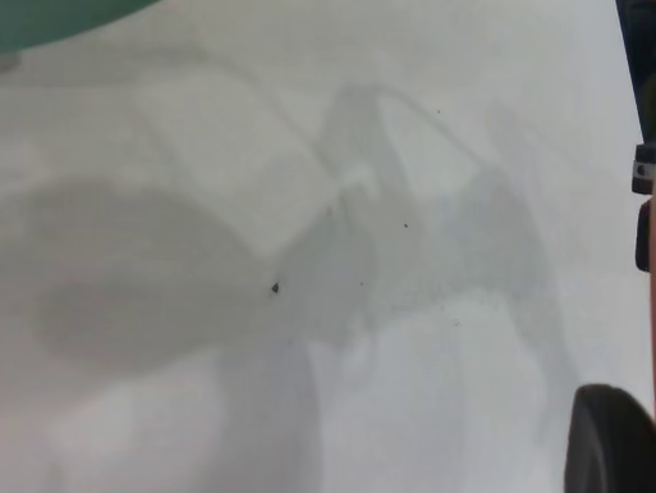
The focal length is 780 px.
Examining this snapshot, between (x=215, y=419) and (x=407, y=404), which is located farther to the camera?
(x=407, y=404)

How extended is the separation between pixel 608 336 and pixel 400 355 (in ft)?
0.812

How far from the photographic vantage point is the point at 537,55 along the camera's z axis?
22.55 inches

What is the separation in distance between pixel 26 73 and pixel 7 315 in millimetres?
86

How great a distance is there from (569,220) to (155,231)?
35.6cm

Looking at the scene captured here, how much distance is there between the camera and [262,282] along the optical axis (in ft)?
1.132

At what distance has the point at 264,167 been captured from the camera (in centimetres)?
35.7

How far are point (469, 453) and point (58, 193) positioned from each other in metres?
0.266

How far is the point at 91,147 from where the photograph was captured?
0.973ft

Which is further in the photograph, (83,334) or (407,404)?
(407,404)

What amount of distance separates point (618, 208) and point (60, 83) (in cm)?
47.7

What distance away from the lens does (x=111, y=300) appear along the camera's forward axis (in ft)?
0.957

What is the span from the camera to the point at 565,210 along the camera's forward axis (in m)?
0.566

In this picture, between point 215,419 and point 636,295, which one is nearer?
point 215,419

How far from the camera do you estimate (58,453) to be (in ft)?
0.877

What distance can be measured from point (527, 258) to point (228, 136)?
251 millimetres

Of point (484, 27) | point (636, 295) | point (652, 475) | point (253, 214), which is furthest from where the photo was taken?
point (636, 295)

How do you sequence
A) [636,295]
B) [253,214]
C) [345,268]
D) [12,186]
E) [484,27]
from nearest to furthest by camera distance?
[12,186] < [253,214] < [345,268] < [484,27] < [636,295]

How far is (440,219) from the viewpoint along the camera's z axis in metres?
0.451

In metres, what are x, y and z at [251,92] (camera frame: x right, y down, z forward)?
(-0.035, -0.070, 0.359)

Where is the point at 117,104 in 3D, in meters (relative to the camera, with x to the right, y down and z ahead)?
(-0.081, -0.054, 0.308)

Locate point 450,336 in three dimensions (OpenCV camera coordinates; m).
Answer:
(0.069, 0.051, 0.439)

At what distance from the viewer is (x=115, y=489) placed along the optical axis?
0.280 metres
